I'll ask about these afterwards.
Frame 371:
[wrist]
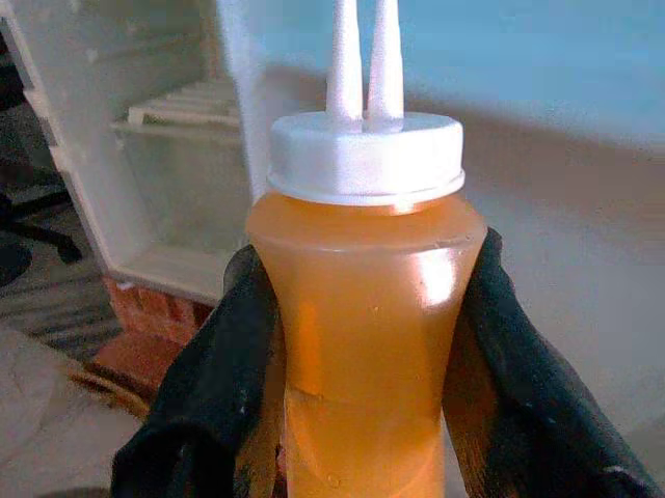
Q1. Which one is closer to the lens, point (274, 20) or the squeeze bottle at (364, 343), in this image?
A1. squeeze bottle at (364, 343)

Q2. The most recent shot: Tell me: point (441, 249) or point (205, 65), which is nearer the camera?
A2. point (441, 249)

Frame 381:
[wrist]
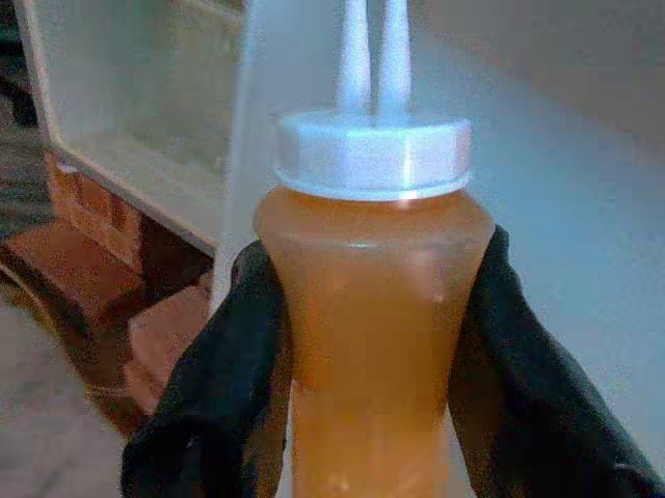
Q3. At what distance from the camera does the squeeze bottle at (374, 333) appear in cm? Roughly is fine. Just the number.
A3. 7

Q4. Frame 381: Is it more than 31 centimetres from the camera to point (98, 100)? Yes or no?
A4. yes

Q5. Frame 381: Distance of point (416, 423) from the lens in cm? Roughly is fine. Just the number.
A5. 8

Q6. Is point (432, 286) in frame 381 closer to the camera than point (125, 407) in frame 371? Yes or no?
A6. yes

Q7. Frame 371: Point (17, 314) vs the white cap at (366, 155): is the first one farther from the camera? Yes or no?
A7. yes

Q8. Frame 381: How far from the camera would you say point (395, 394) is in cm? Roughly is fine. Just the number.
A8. 7

